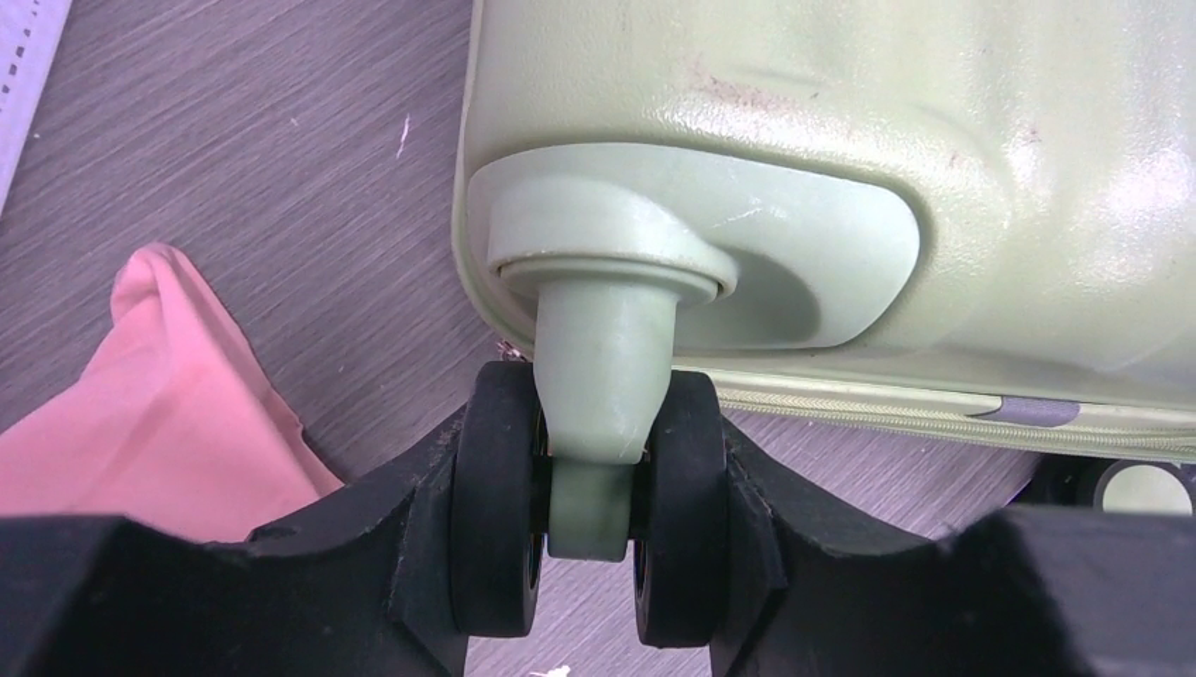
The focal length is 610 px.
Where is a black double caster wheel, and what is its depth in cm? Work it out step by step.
Location: (495, 543)
Edge pixels: (496, 363), (496, 636)
Size in the image = 636 - 363 = 273 px
Actual size ≈ 4.8 cm
Depth = focal length * actual size / size in the image = 610 * 4.8 / 273 = 10.7 cm
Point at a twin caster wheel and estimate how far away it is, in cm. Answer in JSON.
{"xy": [504, 461], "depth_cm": 10.2}
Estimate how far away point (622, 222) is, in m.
0.10
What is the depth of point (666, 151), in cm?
9.5
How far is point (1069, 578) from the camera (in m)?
0.03
